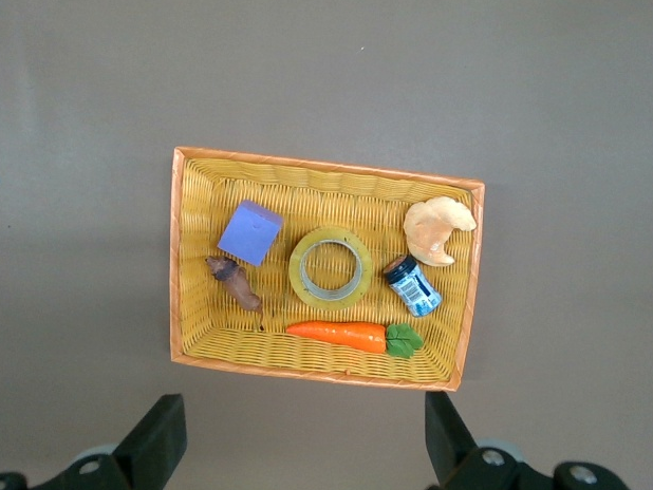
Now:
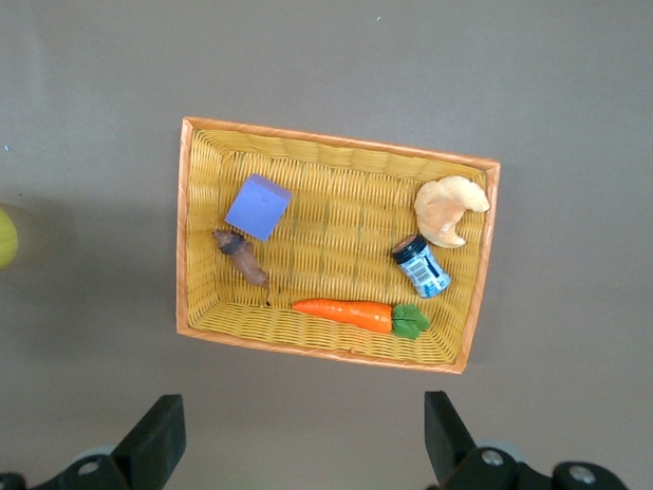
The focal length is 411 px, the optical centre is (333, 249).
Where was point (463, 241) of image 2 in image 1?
[452, 259]
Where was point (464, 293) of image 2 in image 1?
[455, 310]
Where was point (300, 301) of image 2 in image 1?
[294, 324]
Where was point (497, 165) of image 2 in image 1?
[481, 185]
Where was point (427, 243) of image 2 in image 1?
[417, 262]
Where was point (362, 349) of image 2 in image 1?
[358, 369]
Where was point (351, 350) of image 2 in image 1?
[346, 371]
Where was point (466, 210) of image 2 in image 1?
[454, 229]
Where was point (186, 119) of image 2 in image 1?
[177, 149]
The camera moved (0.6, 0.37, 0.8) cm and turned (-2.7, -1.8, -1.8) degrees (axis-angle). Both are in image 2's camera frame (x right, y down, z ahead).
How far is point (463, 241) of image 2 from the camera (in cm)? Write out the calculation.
Match in image 1: (452, 259)
Lens distortion: small
With the camera's turn undone = (452, 259) rotated by (2.7, 1.8, 1.8) degrees = (466, 244)
Parallax in x = 466 - 463 = 3 px, too small to triangulate
Estimated depth ≈ 53.5 cm
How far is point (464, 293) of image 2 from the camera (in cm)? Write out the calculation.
Match in image 1: (455, 310)
Lens distortion: small
With the camera's turn undone = (455, 310) rotated by (2.7, 1.8, 1.8) degrees = (467, 295)
Parallax in x = 467 - 464 = 3 px, too small to triangulate
Estimated depth ≈ 54.7 cm
